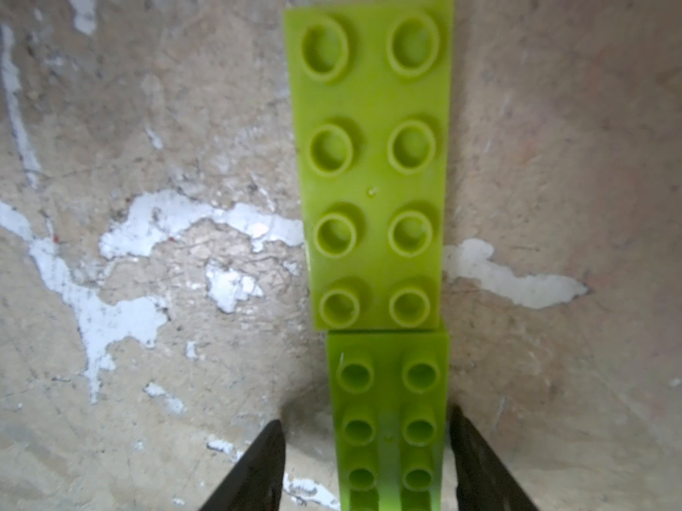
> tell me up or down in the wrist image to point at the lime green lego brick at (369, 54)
Up
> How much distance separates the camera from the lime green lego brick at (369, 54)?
2.2 inches
